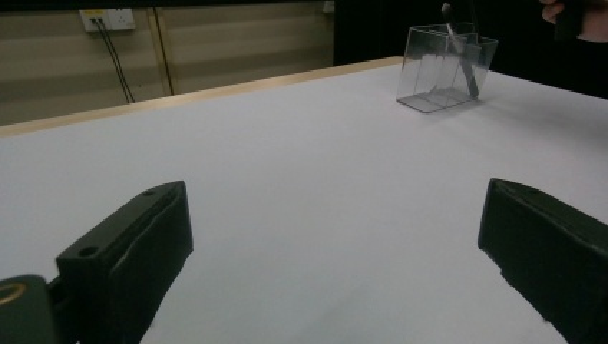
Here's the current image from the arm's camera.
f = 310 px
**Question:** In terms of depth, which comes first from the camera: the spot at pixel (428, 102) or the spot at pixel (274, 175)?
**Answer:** spot at pixel (274, 175)

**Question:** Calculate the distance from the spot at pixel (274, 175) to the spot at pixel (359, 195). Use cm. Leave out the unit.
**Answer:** 8.1

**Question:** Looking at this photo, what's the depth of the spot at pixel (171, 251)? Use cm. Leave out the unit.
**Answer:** 8.1

